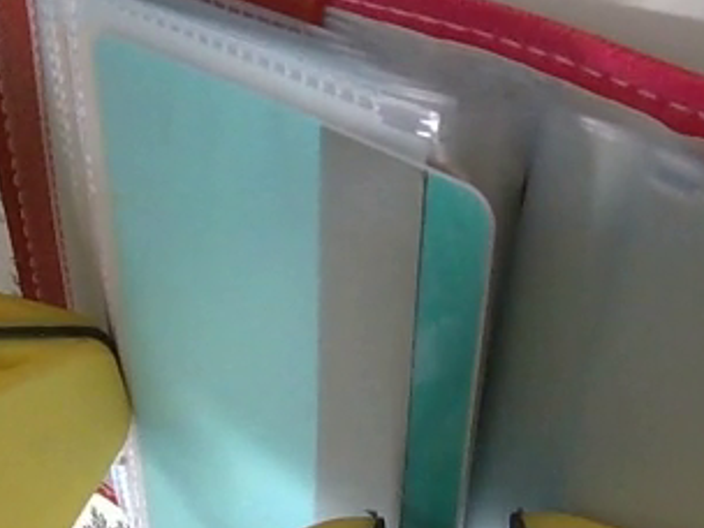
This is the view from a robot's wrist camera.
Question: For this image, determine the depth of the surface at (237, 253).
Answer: Roughly 4.1 inches

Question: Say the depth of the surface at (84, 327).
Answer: Roughly 5.1 inches

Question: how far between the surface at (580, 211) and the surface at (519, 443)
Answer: Roughly 1.1 inches

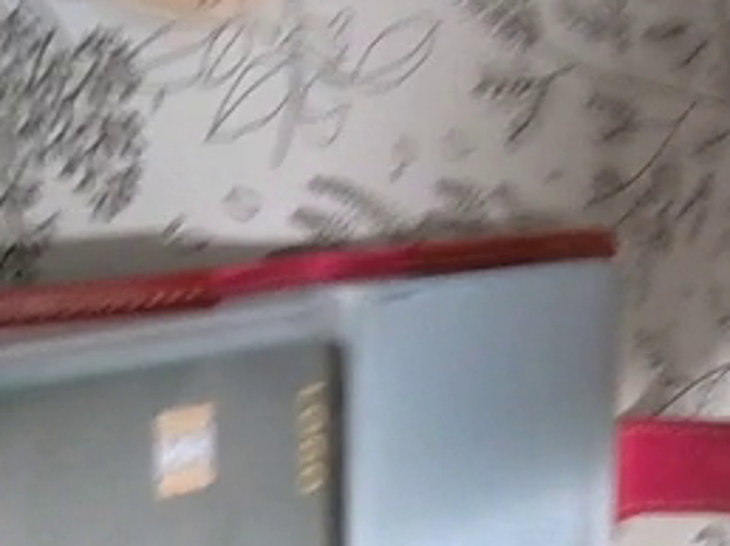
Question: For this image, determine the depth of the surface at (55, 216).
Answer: Roughly 5.3 inches

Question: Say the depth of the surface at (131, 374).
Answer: Roughly 5.3 inches

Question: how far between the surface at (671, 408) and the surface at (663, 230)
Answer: Roughly 1.6 inches

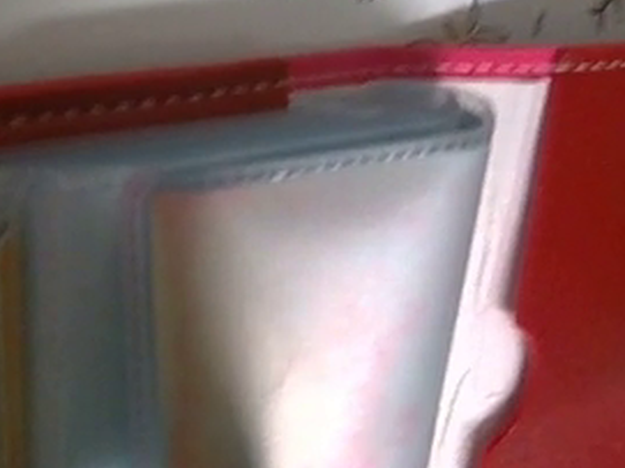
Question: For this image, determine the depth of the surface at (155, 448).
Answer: Roughly 3.9 inches

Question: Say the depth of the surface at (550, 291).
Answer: Roughly 5.7 inches

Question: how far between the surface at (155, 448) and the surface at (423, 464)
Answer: Roughly 1.9 inches

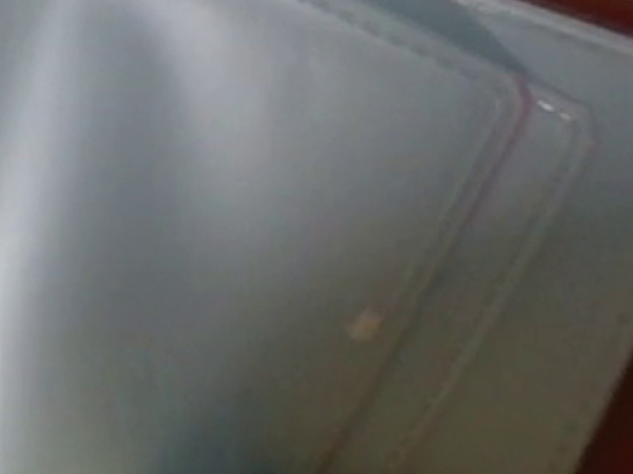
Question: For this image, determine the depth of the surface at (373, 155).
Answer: Roughly 3.2 inches

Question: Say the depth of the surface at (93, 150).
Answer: Roughly 3.5 inches

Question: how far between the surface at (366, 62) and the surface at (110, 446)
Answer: Roughly 1.9 inches

